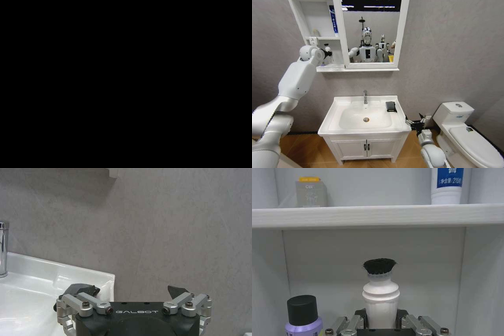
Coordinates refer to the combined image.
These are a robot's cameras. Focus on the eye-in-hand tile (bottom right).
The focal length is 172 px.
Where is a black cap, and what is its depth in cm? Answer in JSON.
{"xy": [302, 310], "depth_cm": 20.2}
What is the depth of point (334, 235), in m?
0.258
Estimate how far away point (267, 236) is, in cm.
21.6
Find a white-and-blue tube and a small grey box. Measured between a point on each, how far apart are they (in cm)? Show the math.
White-and-blue tube: pixel (446, 184), depth ≈ 18.8 cm
Small grey box: pixel (310, 193), depth ≈ 20.3 cm
Offset in the image plane ≈ 15.6 cm
Depth offset = 20.3 − 18.8 = 1.5 cm
Total distance = √(offset in the image plane² + depth offset²) = √(15.6² + 1.5²) = 15.7 cm
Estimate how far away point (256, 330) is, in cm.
19.2
